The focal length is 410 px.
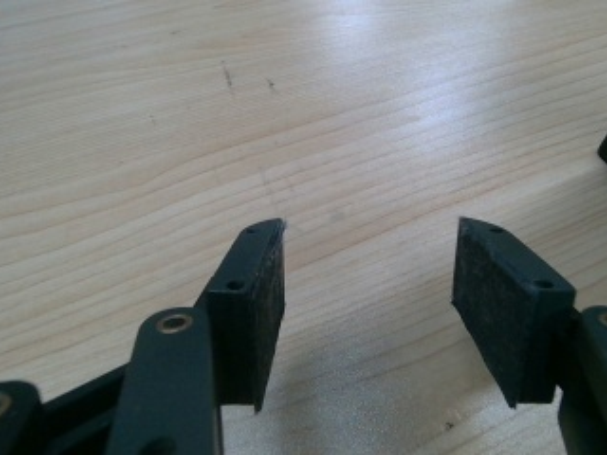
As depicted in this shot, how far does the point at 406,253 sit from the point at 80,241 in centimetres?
12.4

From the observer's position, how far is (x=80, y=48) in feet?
0.89

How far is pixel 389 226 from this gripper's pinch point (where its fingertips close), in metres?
0.04

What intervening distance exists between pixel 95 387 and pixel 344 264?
92mm

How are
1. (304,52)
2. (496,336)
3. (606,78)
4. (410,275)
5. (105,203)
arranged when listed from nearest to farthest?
(496,336) < (410,275) < (105,203) < (606,78) < (304,52)

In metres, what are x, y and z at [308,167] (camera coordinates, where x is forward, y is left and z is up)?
(0.177, -0.002, 0.026)

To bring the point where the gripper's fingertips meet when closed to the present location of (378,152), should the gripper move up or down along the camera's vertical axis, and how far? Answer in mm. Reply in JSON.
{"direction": "up", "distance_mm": 39}

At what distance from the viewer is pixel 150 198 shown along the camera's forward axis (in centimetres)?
17.5

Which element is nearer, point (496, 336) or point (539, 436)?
point (496, 336)

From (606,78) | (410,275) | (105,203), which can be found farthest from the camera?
(606,78)

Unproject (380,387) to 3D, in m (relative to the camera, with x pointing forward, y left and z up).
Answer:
(0.115, -0.022, -0.045)

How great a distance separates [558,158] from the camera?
0.17m

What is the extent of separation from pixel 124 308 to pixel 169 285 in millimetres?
16

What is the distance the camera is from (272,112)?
20.5 centimetres

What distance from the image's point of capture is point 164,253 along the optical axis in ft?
0.51

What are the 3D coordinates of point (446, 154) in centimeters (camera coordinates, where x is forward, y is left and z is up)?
(17.3, -6.2, 3.1)

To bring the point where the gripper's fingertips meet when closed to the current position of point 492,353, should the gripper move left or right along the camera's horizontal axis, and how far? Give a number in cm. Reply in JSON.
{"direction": "right", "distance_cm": 2.2}

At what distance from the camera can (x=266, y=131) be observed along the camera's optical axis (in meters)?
0.20

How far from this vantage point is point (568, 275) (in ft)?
0.43

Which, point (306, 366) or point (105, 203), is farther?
point (105, 203)

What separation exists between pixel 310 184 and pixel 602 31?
0.20 m

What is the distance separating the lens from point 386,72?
0.22 metres

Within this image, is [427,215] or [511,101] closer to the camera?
[427,215]

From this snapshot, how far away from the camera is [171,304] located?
140 millimetres

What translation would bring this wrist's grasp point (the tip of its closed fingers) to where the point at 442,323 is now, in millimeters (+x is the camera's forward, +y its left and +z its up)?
(13, -26, -23)

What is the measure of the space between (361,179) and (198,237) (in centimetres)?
6.9
